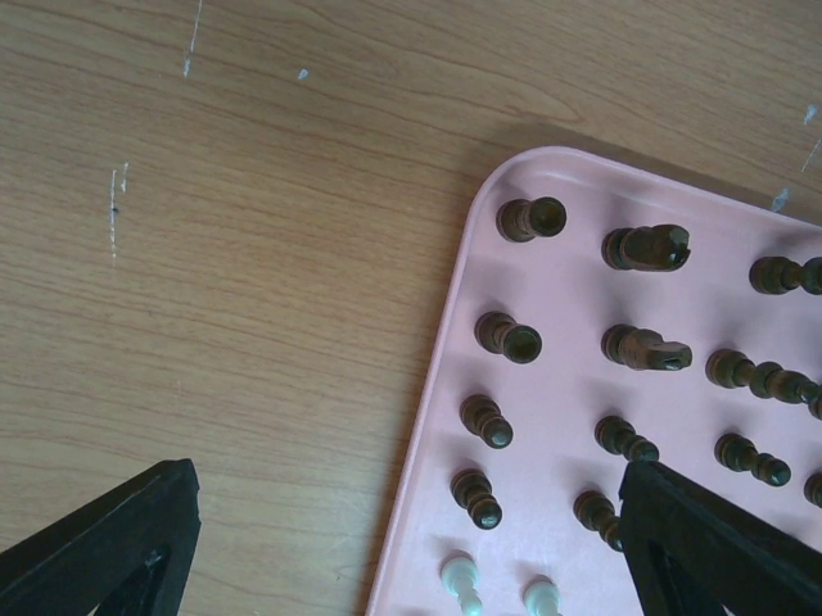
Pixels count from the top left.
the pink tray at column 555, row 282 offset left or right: 6 centimetres right
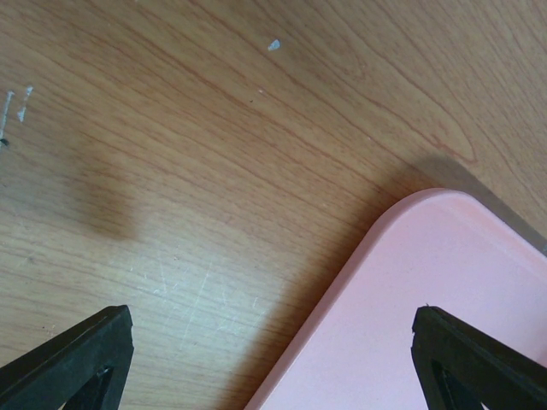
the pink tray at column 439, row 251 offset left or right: 8 centimetres right
